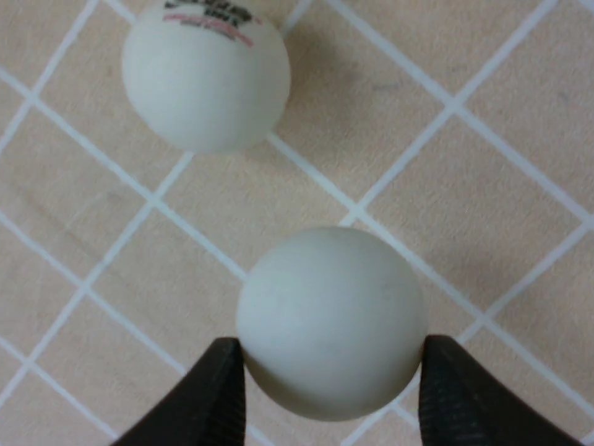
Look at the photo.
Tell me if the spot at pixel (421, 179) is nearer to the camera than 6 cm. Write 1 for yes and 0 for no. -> 0
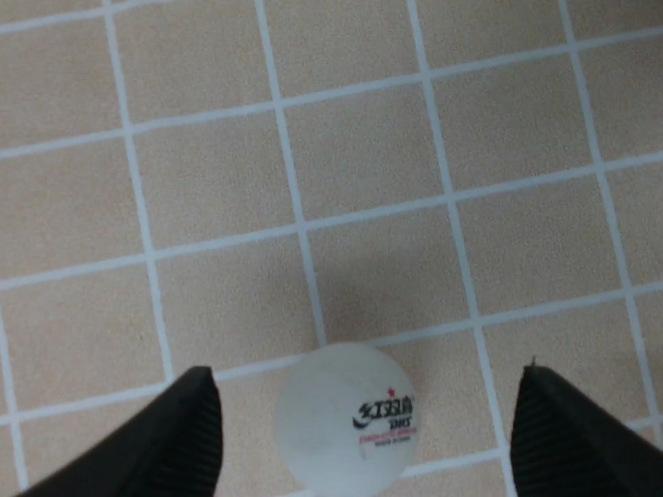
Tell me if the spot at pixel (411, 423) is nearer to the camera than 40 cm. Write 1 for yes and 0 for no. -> 1
